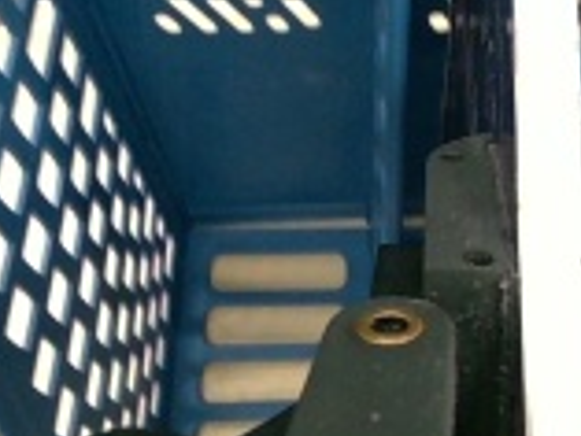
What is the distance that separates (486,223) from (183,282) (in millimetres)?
286

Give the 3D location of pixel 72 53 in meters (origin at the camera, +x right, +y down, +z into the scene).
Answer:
(-0.057, -0.045, 0.230)

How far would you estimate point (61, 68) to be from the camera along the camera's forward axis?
22.1cm

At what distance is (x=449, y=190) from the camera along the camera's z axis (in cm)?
9.4

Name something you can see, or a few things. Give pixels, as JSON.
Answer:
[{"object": "magazine", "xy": [556, 57]}]

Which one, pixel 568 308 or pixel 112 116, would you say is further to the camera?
pixel 112 116

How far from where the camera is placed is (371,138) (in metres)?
0.312

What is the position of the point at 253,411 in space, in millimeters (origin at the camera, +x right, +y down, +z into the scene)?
(-13, 78, 340)

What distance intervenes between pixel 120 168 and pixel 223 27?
0.186 feet

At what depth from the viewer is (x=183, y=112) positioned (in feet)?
0.972

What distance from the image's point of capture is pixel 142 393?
301 millimetres

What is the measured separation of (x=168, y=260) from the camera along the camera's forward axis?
0.341m

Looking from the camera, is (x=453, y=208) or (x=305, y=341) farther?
(x=305, y=341)

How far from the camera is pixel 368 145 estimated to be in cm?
31.8

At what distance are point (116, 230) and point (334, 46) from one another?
9.0 centimetres

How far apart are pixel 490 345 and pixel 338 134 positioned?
0.236 metres

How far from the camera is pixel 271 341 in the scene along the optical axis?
0.352 metres

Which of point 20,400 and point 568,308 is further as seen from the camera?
point 20,400
